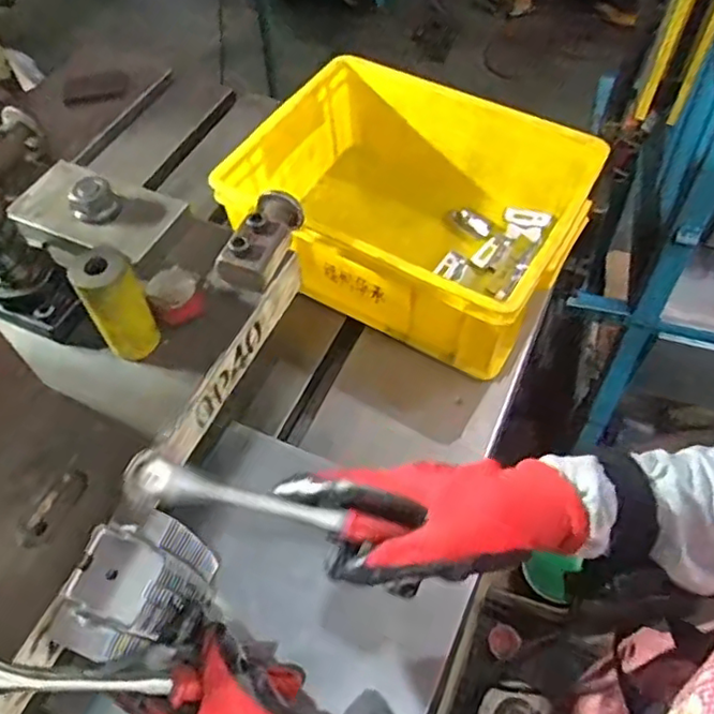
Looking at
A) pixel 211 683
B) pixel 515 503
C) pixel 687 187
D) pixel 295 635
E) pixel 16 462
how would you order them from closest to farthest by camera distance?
pixel 515 503 → pixel 211 683 → pixel 16 462 → pixel 295 635 → pixel 687 187

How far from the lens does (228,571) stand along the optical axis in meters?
0.56

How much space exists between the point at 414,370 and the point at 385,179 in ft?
1.02

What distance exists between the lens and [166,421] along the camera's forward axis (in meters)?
0.51

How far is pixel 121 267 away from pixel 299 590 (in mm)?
292

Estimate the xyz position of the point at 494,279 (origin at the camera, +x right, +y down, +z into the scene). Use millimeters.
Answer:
(157, -89, 740)

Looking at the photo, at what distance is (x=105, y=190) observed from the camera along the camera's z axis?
0.59 meters

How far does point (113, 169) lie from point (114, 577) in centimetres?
69.5

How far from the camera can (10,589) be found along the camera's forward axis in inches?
17.86

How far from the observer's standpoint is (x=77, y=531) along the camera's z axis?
1.567 feet

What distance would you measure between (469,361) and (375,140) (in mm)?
351

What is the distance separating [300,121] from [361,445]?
0.40 meters

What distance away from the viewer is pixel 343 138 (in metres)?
0.85

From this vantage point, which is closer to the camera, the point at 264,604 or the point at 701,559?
the point at 701,559

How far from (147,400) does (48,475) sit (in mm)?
85

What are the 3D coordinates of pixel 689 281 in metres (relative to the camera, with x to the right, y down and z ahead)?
(0.549, -0.125, 1.067)

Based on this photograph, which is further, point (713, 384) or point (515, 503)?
point (713, 384)

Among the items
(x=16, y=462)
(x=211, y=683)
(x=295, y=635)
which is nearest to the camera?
(x=211, y=683)

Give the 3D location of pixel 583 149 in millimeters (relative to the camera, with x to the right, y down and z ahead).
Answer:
(247, -226, 697)

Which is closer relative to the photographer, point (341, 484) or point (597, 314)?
point (341, 484)

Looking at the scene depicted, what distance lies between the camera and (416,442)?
2.105ft

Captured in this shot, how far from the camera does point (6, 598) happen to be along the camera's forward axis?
0.45 m

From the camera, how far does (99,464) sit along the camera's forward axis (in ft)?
1.62
